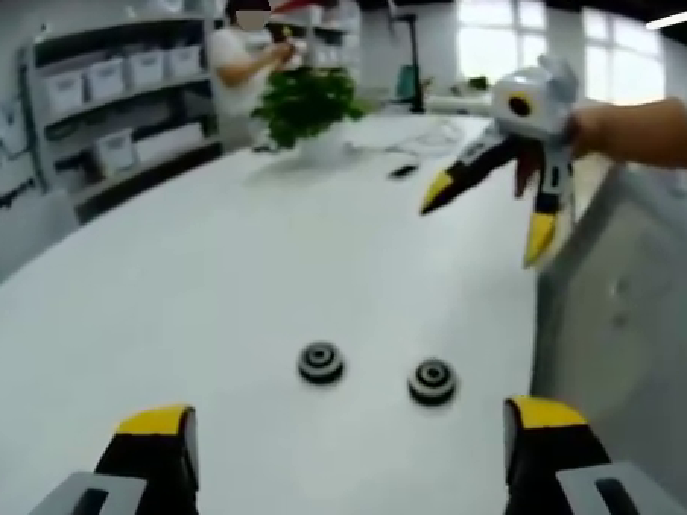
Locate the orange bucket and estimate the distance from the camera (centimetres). not in frame
